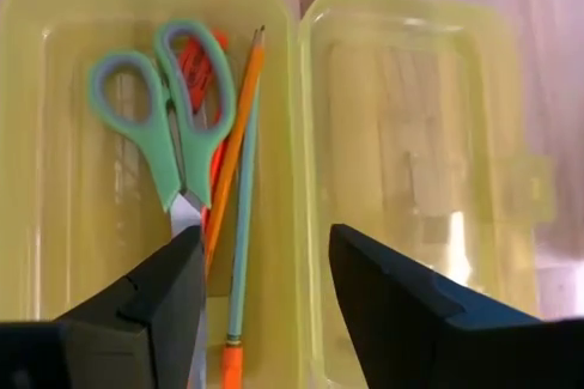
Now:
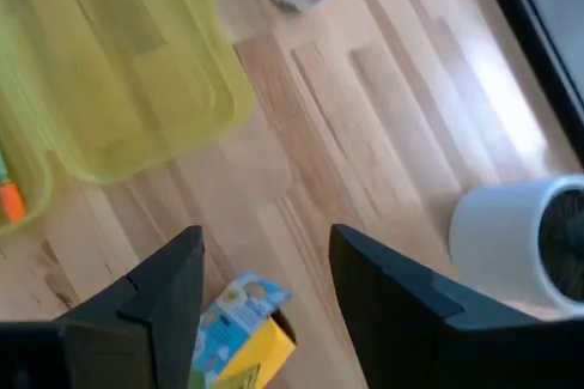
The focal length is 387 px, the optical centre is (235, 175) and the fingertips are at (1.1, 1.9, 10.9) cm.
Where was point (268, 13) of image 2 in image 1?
[579, 250]
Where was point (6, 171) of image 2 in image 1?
[240, 333]
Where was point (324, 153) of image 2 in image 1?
out of view
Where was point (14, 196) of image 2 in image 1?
[238, 364]
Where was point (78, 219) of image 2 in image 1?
out of view
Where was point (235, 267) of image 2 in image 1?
out of view
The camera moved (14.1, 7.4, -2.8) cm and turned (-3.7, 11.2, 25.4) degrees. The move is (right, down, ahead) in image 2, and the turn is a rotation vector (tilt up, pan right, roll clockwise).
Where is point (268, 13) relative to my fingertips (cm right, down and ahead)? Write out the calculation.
Same point in image 1: (579, 250)
Lens distortion: small
With the camera's turn undone = (579, 250) rotated by (3.7, -11.2, -25.4) degrees = (458, 98)
Shift in x = 458 − 268 = 190 px
Pixels from centre = 458 − 235 = 223 px
Depth = (focal length × move right − pixels from centre × move ahead) ÷ shift = (387 × 14.1 − 223 × (-2.8)) ÷ 190 = (5456.7 − (-624.4)) ÷ 190 = 6081.1 ÷ 190 = 32.0 cm
Right of the camera = (x − centre x) × depth ÷ focal length = (268 − 235) × 32.0 ÷ 387 = 2.7 cm
Down from the camera = (y − centre y) × depth ÷ focal length = (13 − 175) × 32.0 ÷ 387 = -13.4 cm
From the fingertips = (right, down, depth) − fingertips = (2.7, -13.4, 32.0) − (1.1, 1.9, 10.9) = (1.6, -15.3, 21.1) cm
Is that point where the fingertips would close? no
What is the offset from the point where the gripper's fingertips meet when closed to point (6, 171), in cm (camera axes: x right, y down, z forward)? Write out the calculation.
Same point in image 1: (240, 333)
Lens distortion: small
With the camera's turn undone = (240, 333) rotated by (3.7, -11.2, -25.4) degrees = (228, 305)
Shift in x = 228 − 6 = 222 px
Pixels from centre = 228 − 235 = -7 px
Depth = (focal length × move right − pixels from centre × move ahead) ÷ shift = (387 × 14.1 − (-7) × (-2.8)) ÷ 222 = (5456.7 − 19.6) ÷ 222 = 5437.1 ÷ 222 = 24.5 cm
Right of the camera ≈ -14.7 cm
Down from the camera ≈ -0.2 cm
From the fingertips = (right, down, depth) − fingertips = (-14.7, -0.2, 24.5) − (1.1, 1.9, 10.9) = (-15.8, -2.1, 13.6) cm
Is that point where the fingertips would close? no
